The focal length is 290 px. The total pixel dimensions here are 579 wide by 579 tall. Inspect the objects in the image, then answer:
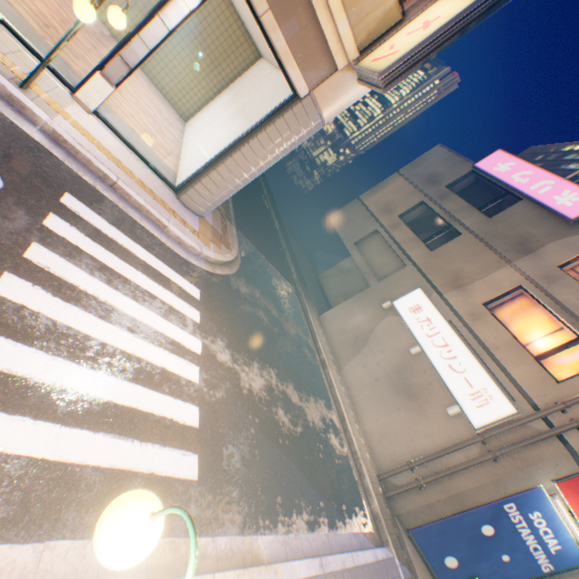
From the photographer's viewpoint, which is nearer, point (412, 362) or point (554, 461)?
point (554, 461)

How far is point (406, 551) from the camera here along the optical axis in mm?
9086

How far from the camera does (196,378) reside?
5324mm

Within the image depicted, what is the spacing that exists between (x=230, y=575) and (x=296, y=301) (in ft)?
37.7

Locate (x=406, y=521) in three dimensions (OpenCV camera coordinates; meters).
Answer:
(3.98, 7.88, 9.83)

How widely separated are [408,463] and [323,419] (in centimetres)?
363

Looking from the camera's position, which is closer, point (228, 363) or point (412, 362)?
point (228, 363)

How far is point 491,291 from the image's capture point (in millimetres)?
12195

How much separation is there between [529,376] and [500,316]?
283 centimetres

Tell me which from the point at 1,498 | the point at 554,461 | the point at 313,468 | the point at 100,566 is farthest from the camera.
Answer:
the point at 554,461

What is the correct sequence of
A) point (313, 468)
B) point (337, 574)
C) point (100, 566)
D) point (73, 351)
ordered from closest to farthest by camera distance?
point (100, 566), point (73, 351), point (337, 574), point (313, 468)

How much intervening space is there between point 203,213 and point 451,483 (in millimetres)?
11877

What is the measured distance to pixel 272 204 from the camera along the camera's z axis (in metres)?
24.2

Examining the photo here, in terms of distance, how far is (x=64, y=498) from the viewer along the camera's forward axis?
9.23 ft

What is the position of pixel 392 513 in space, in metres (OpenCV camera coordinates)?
(3.47, 7.56, 9.77)

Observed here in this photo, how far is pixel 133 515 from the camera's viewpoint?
1254 mm

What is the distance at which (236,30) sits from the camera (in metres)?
11.7

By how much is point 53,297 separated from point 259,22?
6858 mm

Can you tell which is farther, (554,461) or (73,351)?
(554,461)

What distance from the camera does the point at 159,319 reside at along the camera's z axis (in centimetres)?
530

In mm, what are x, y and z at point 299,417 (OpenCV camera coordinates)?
(291, 3586, 8109)

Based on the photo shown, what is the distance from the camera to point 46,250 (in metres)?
4.07

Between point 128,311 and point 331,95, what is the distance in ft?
22.7
